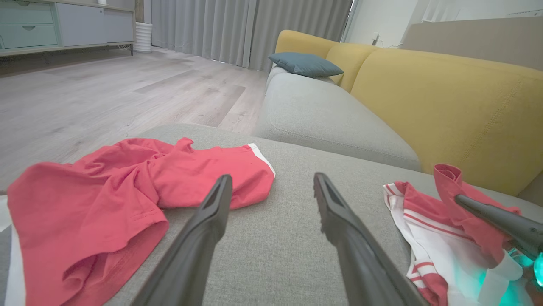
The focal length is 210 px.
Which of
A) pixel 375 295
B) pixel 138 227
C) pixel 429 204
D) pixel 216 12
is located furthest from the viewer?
pixel 216 12

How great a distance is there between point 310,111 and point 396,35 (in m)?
1.58

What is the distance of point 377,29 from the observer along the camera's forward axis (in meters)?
2.05

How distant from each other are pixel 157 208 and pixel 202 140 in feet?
0.71

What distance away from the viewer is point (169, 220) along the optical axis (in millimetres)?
227

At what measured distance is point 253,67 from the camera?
11.615ft

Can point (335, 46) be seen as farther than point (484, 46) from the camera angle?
Yes

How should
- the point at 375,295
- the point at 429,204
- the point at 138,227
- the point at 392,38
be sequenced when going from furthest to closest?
1. the point at 392,38
2. the point at 429,204
3. the point at 138,227
4. the point at 375,295

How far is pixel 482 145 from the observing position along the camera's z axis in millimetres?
571

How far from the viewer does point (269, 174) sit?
0.29 meters

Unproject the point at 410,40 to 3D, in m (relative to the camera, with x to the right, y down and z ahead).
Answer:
(1.028, -0.902, 1.494)

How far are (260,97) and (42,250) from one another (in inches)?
82.61

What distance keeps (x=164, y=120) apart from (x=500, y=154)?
1.49 m

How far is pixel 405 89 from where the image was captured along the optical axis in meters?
0.92

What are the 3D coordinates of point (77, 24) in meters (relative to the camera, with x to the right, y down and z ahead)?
(-1.660, -1.175, 1.663)

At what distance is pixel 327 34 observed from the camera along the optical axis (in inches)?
128.51

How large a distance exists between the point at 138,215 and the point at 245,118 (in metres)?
1.41

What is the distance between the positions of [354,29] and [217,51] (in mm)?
2115

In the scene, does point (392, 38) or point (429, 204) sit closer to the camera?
point (429, 204)

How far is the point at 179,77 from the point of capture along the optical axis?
6.847 ft

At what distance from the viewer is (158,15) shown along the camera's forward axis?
316.8 centimetres

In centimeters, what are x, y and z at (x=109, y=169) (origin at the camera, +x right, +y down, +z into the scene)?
(-18.7, 0.9, 23.4)

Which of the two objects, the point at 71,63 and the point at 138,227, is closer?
the point at 138,227
